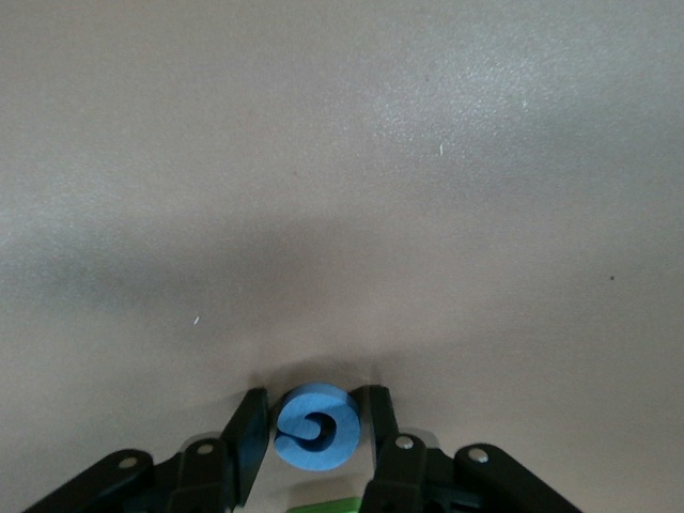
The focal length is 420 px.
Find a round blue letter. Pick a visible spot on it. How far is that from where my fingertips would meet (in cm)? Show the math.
Where the fingertips would meet: pixel (317, 408), depth ≈ 16.4 cm
Round blue letter: pixel (317, 431), depth ≈ 15.1 cm
Ahead = object depth - fingertip depth = 15.1 - 16.4 = -1.3 cm
Right of the fingertips ≈ 0.1 cm
Down from the fingertips ≈ 0.4 cm
Distance = sqrt(ahead^2 + right^2 + down^2) = sqrt((-1.3)^2 + 0.1^2 + 0.4^2) = 1.4 cm
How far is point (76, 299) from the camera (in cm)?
14.7
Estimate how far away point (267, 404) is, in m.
0.157
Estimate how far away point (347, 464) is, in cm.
16.3
